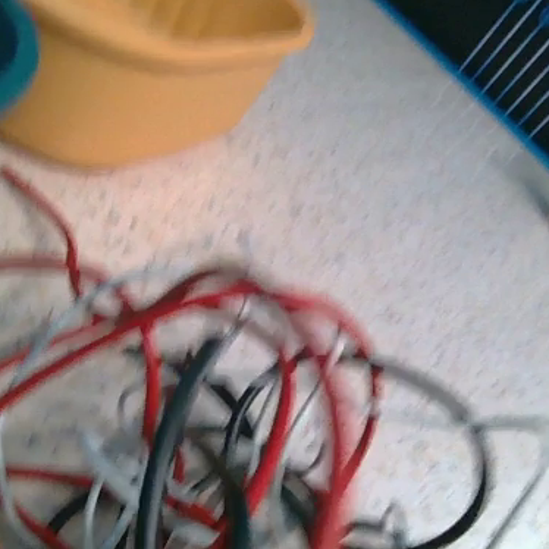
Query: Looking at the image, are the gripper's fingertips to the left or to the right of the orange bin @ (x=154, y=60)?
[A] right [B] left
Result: [A] right
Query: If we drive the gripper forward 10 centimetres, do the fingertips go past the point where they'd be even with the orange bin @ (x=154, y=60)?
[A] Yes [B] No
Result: [B] No
